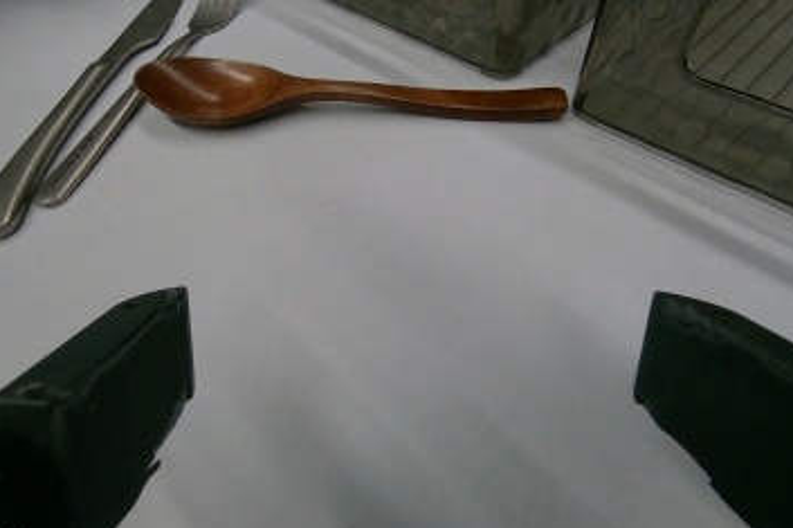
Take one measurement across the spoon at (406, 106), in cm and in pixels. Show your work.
Physical span ~ 17.6 cm
Edge pixels: (137, 87), (558, 117)
Span in the image = sqrt((558 - 137)**2 + (117 - 87)**2) = 422 px
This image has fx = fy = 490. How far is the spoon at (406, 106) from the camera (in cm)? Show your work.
Distance = focal length * physical span / span in the image = 490 * 17.6 / 422 = 20.4 cm
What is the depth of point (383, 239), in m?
0.17
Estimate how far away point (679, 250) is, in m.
0.16
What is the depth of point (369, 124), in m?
0.21
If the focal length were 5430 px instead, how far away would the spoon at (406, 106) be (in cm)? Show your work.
Distance = focal length * physical span / span in the image = 5430 * 17.6 / 422 = 226.5 cm
